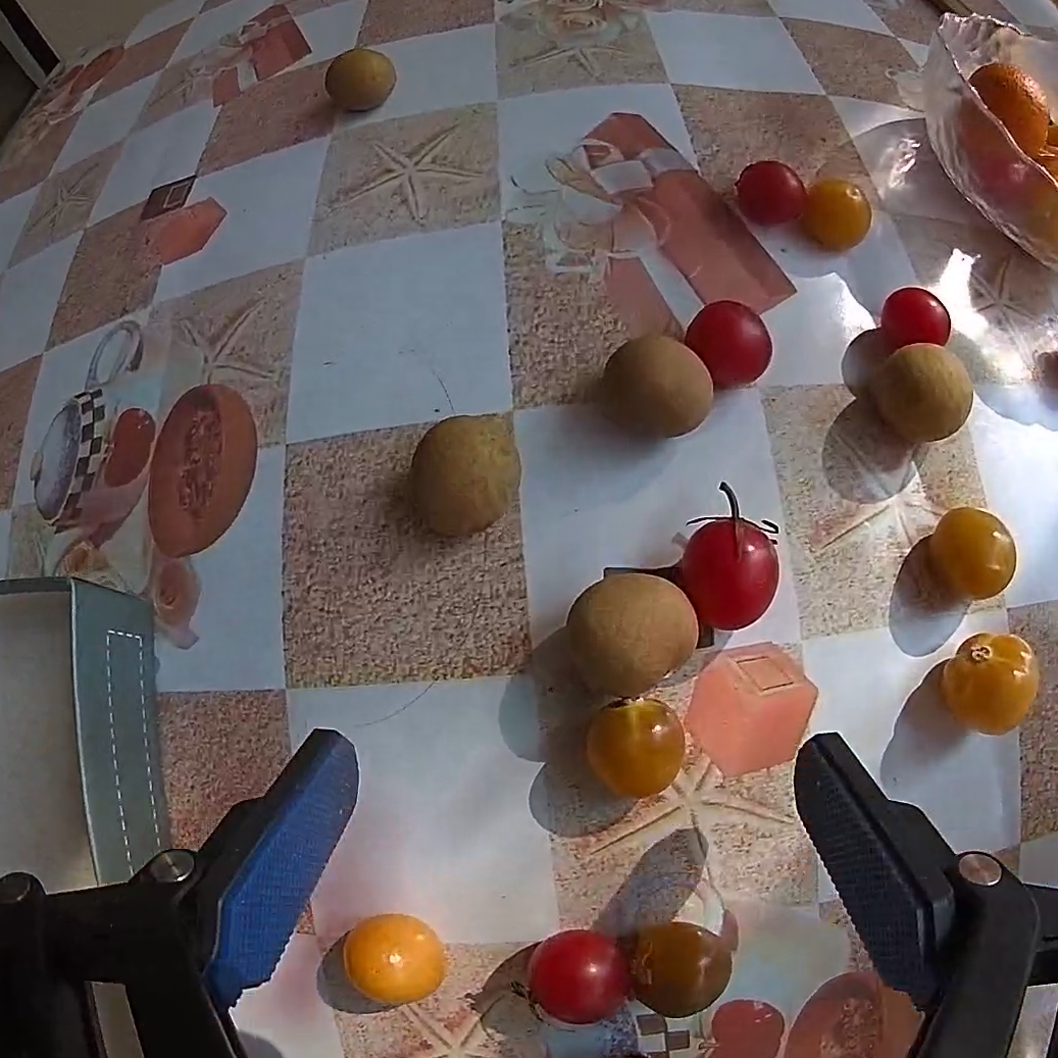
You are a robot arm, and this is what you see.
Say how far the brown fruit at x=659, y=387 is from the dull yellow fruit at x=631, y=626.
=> About 54 mm
